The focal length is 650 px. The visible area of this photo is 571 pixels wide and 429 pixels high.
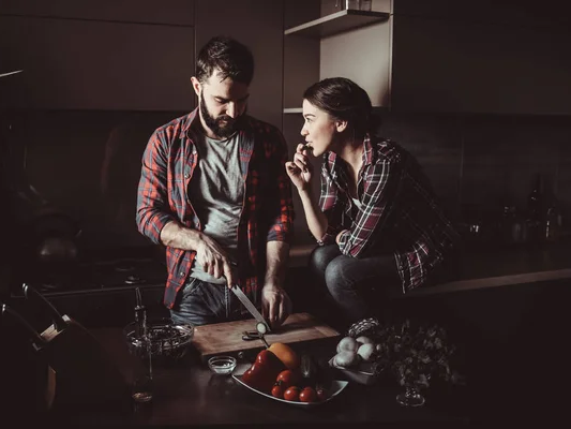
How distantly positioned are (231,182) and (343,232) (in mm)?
566

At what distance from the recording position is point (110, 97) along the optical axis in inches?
110

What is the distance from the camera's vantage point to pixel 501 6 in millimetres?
2996

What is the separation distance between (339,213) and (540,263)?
1147 millimetres

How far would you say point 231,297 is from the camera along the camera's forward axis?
2220mm

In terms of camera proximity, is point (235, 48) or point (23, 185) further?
point (23, 185)

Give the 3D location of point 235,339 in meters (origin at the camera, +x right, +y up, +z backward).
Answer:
(-0.14, -0.36, -1.85)

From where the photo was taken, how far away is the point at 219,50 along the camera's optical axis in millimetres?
2132

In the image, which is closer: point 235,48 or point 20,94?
point 235,48

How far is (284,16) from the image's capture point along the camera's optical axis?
125 inches

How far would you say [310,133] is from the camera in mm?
2525

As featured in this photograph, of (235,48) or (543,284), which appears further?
(543,284)

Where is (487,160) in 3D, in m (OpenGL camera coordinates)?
(1.17, 0.31, -3.75)

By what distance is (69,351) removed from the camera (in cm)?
146

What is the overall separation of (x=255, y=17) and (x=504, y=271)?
5.48 feet

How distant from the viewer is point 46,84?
2666mm

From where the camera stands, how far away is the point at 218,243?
7.09ft

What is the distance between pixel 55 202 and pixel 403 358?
6.72 feet

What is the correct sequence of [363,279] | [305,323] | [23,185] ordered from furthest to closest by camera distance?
1. [23,185]
2. [363,279]
3. [305,323]

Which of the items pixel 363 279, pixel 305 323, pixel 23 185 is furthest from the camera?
pixel 23 185

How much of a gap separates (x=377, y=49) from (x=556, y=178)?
1.72 meters

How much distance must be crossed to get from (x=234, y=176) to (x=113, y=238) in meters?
1.11

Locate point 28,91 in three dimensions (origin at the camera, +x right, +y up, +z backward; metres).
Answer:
(-1.04, 0.50, -2.64)
